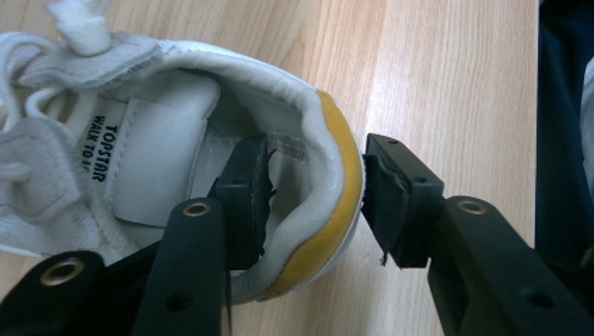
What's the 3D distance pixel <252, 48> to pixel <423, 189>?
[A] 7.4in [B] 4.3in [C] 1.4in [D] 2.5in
B
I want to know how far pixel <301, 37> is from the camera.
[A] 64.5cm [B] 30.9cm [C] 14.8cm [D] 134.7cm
C
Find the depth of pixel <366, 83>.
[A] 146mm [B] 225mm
A
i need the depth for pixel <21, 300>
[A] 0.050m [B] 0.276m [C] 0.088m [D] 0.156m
A
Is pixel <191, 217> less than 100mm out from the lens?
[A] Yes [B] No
A
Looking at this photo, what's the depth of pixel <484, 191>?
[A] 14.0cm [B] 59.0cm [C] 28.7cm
A
